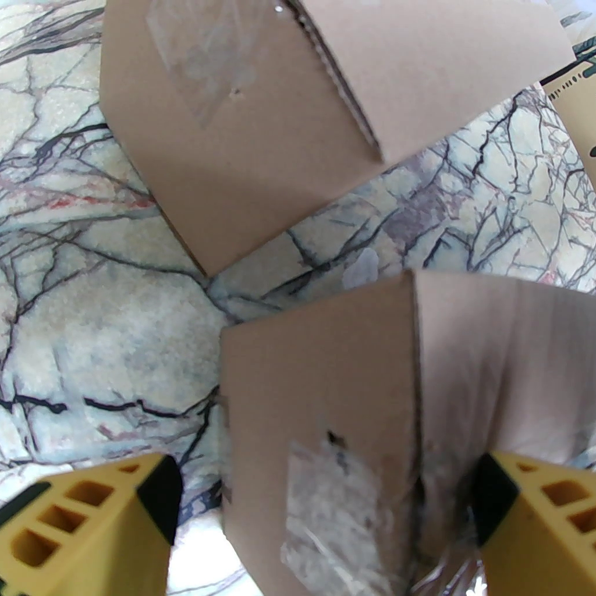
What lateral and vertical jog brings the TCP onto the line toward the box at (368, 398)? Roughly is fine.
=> Right: 1 centimetre, up: 2 centimetres
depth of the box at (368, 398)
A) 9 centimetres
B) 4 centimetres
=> A
